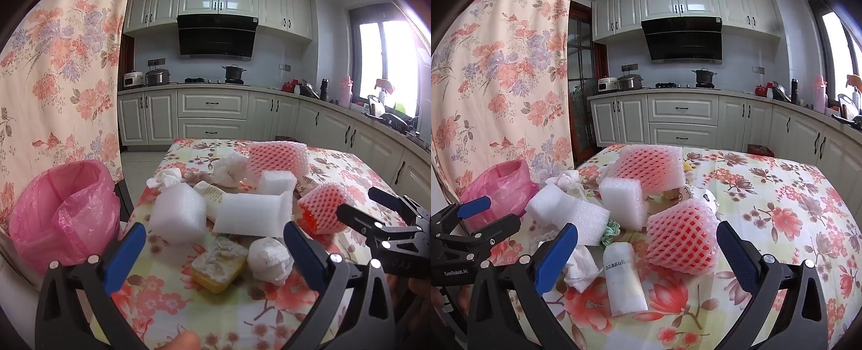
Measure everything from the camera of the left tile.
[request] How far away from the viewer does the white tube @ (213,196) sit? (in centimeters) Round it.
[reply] Around 26 centimeters.
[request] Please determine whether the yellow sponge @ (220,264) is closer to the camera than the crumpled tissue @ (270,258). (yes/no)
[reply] no
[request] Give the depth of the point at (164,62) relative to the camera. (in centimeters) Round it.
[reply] 179 centimeters, roughly.
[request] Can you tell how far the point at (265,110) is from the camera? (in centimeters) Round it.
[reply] Estimated at 162 centimeters.
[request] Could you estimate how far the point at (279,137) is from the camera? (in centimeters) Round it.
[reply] Roughly 173 centimeters.
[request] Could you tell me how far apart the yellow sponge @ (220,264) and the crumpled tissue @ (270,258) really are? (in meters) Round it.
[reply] That's roughly 0.06 meters.
